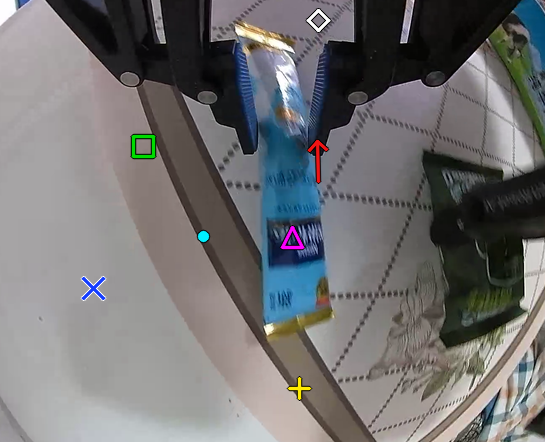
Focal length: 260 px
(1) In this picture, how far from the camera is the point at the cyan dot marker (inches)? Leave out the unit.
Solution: 4.6
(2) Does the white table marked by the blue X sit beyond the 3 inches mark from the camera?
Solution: Yep
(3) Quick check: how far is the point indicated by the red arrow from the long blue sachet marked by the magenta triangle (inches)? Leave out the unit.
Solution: 1.6
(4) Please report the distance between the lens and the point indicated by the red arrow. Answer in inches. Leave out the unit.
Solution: 4.0
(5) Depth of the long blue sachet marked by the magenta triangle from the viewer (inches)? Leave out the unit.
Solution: 4.0
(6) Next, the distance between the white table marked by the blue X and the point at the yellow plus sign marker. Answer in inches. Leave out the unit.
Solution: 4.7
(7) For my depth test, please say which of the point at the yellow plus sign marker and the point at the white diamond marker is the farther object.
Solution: point at the white diamond marker
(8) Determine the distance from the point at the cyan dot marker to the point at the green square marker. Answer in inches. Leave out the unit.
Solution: 2.2
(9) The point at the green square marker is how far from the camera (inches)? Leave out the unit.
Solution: 4.5
